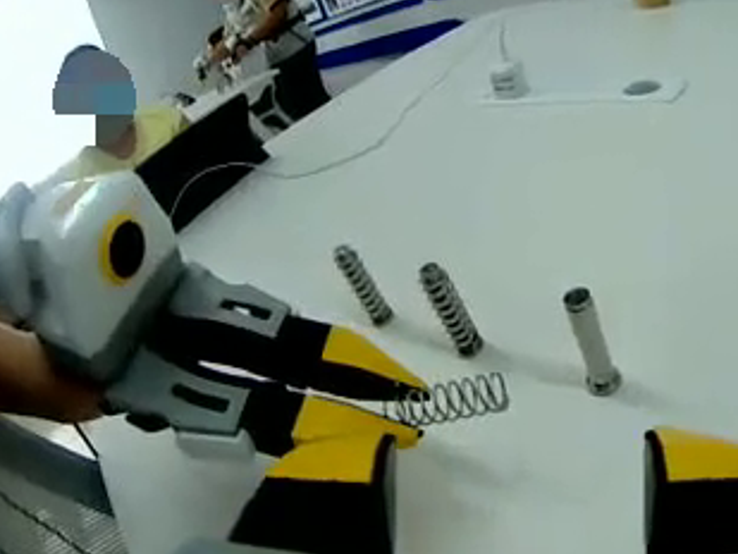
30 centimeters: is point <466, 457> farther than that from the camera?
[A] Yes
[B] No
[B]
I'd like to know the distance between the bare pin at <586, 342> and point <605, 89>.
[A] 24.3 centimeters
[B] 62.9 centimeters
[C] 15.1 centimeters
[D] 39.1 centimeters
[D]
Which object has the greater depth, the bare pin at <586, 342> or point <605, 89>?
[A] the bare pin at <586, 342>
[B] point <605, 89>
[B]
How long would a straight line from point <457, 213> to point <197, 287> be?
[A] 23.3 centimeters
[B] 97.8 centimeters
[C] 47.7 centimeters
[A]
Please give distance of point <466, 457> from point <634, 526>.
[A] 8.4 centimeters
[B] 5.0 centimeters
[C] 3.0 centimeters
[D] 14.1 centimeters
[A]
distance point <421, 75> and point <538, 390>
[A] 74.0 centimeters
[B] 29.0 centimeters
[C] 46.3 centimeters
[A]
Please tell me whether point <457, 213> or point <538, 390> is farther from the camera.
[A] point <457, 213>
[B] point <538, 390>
[A]
